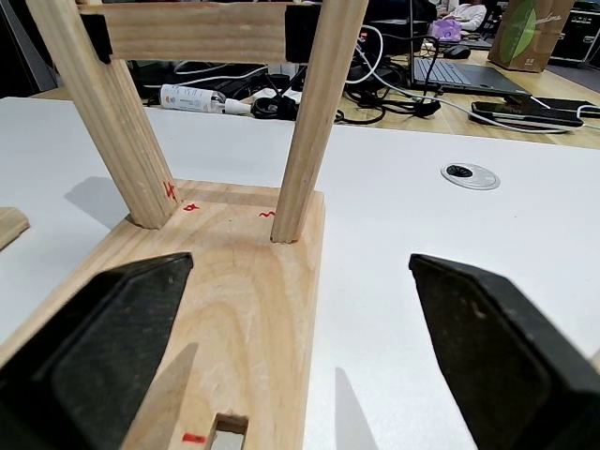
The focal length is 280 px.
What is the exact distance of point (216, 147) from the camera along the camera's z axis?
13.92 inches

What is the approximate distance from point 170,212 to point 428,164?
11.26 inches

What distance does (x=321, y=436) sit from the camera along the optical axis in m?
0.127

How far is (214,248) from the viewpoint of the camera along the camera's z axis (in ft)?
0.582

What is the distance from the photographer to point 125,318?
6.4 cm

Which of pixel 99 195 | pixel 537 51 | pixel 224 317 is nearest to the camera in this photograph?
pixel 224 317

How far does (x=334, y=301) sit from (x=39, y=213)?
25.9cm

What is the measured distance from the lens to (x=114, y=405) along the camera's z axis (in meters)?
0.060

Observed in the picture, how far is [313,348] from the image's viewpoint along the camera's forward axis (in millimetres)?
159

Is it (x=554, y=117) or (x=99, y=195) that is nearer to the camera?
(x=99, y=195)

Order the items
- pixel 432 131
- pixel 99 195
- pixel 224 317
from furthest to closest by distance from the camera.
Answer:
pixel 432 131 → pixel 99 195 → pixel 224 317

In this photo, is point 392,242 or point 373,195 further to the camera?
point 373,195

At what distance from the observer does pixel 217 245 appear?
0.180 metres

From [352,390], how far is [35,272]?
0.221 m

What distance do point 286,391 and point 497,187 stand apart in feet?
0.987

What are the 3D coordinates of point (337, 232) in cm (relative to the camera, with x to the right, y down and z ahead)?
(3.1, -0.8, 23.6)

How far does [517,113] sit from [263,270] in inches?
20.93

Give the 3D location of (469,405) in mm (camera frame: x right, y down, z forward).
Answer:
(40, 39, 67)

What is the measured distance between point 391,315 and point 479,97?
0.669 meters

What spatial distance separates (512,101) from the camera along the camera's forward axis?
1.863ft

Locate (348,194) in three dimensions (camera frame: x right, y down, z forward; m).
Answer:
(0.048, -0.046, 0.280)

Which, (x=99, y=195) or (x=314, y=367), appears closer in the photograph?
(x=314, y=367)

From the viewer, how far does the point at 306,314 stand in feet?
0.467
